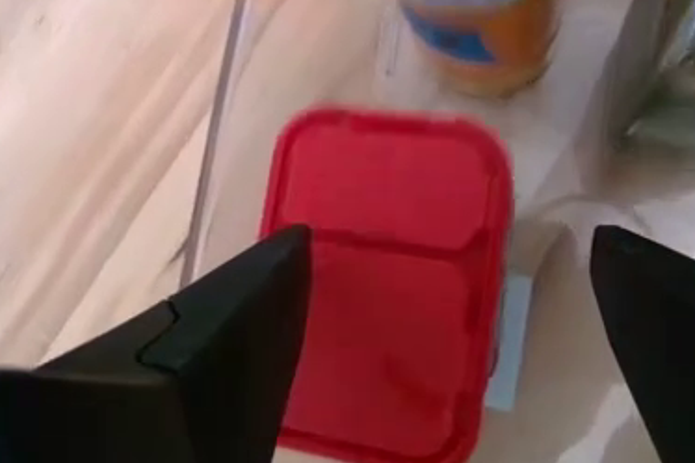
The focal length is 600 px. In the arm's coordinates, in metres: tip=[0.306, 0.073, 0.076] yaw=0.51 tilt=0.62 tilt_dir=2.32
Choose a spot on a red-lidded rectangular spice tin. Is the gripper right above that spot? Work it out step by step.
Red-lidded rectangular spice tin: pixel (381, 276)
Where the gripper would land: (456, 257)
Error right in the image ≈ -0.014 m
Error up in the image ≈ -0.002 m
Image right, in the arm's axes = (cos(yaw), sin(yaw)) = (cos(0.51), sin(0.51)) = (0.873, 0.488)
Image up, in the arm's axes = (-sin(yaw), cos(yaw)) = (-0.488, 0.873)
Move = error right × image right + error up × image up = -0.014 × (0.873, 0.488) + (-0.002) × (-0.488, 0.873) = (-0.011, -0.009) m
Goal = tip + move = (0.306, 0.073) + (-0.011, -0.009) = (0.295, 0.064) m
Distance to move = √((-0.011)² + (-0.009)²) = 0.014 m
Lined up (within 0.02 m)? 0.014 < 0.02, so yes
